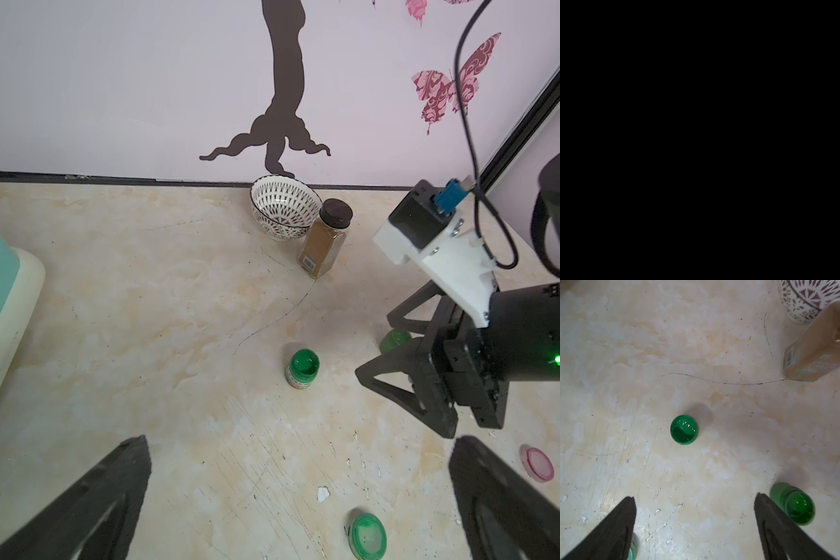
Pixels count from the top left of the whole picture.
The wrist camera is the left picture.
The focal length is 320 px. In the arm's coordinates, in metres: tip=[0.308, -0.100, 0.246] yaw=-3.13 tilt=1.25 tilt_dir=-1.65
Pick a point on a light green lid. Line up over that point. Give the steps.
Light green lid: at (368, 537)
Where the gripper would land: (221, 550)
Error right in the picture ≈ 0.126 m
Error up in the picture ≈ 0.010 m
Picture right, in the arm's axes = (cos(yaw), sin(yaw)) = (cos(-3.13), sin(-3.13)) = (-1.000, -0.012)
Picture up, in the arm's axes = (-sin(yaw), cos(yaw)) = (0.012, -1.000)
Move = error right × picture right + error up × picture up = 0.126 × (-1.000, -0.012) + 0.010 × (0.012, -1.000) = (-0.126, -0.012) m
Goal = tip + move = (0.308, -0.100) + (-0.126, -0.012) = (0.182, -0.112) m
Distance to move = √((-0.126)² + (-0.012)²) = 0.127 m
Already lined up (within 0.02 m)? 0.127 ≥ 0.02, so no
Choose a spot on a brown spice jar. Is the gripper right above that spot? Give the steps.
Brown spice jar: at (323, 239)
Where the gripper would land: (221, 550)
Error right in the picture ≈ 0.080 m
Error up in the picture ≈ 0.298 m
Picture right, in the arm's axes = (cos(yaw), sin(yaw)) = (cos(-3.13), sin(-3.13)) = (-1.000, -0.012)
Picture up, in the arm's axes = (-sin(yaw), cos(yaw)) = (0.012, -1.000)
Move = error right × picture right + error up × picture up = 0.080 × (-1.000, -0.012) + 0.298 × (0.012, -1.000) = (-0.076, -0.299) m
Goal = tip + move = (0.308, -0.100) + (-0.076, -0.299) = (0.232, -0.399) m
Distance to move = √((-0.076)² + (-0.299)²) = 0.309 m
Lined up (within 0.02 m)? 0.309 ≥ 0.02, so no
